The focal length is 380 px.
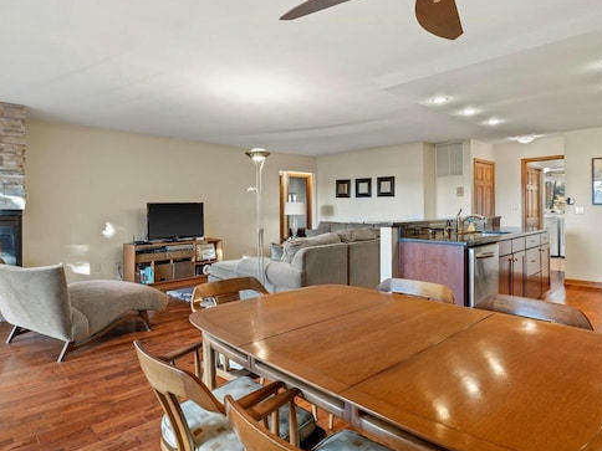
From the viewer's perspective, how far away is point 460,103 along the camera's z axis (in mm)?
4147

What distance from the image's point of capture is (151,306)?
12.7ft

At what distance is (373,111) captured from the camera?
4.71 m

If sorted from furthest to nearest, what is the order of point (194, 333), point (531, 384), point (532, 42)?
point (194, 333)
point (532, 42)
point (531, 384)

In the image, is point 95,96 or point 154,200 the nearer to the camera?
point 95,96

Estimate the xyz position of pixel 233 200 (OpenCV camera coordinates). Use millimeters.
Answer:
(-1324, -492, 7329)

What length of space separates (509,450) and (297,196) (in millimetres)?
8392

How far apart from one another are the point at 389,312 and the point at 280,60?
2.26 meters

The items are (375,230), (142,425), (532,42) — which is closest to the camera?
(142,425)

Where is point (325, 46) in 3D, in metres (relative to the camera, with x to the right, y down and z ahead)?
(0.18, -1.36, 2.83)

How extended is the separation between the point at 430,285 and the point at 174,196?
207 inches

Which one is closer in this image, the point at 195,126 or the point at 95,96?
the point at 95,96

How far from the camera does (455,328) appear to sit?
1535 millimetres

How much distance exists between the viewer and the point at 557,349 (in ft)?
4.31

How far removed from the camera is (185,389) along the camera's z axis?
1.10m

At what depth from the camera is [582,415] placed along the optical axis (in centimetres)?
92

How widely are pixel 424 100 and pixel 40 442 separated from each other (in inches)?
163

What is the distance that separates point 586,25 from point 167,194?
5.75 m

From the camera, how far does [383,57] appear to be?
304cm

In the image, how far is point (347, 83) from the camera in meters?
3.67

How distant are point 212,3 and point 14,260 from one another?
4.01 metres

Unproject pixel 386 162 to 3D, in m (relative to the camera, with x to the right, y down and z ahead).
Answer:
(1.69, -1.27, 7.57)

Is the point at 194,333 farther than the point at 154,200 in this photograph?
No
